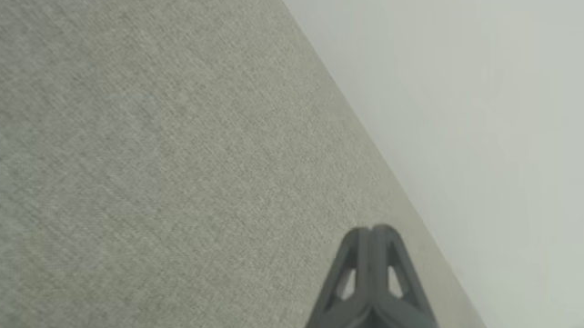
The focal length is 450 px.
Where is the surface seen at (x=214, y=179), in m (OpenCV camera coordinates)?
(-0.037, 0.008, 0.231)

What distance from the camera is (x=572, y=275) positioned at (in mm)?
682

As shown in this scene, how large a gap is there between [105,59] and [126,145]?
0.127 feet

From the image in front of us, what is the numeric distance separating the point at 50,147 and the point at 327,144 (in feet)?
0.643

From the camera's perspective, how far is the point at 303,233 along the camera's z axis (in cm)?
26.9

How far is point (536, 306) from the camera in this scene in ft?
2.433

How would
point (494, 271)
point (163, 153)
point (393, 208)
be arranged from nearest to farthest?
point (163, 153) < point (393, 208) < point (494, 271)

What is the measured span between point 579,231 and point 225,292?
2.116ft

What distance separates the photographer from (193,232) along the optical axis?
20.8cm

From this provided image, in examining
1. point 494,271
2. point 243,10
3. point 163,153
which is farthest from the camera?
point 494,271

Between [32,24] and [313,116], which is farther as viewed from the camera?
[313,116]

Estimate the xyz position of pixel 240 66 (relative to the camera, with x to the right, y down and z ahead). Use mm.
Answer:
(-29, -59, 289)

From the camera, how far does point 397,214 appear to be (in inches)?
15.81

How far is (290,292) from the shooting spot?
24.1 centimetres

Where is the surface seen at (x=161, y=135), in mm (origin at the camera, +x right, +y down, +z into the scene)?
(-56, -12, 216)

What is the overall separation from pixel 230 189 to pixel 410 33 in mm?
400

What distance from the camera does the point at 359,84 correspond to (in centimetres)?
60.5

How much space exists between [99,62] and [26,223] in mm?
77

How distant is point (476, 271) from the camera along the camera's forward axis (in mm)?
732

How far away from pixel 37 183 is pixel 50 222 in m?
0.014

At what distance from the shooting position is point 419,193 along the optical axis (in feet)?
2.216

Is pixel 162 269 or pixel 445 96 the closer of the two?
pixel 162 269

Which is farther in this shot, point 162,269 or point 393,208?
point 393,208
